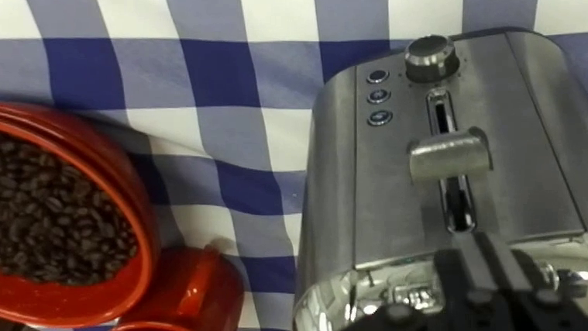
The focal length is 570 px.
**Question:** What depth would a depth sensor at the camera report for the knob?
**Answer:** I'd say 26.6 cm.

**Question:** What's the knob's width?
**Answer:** About 2.4 cm.

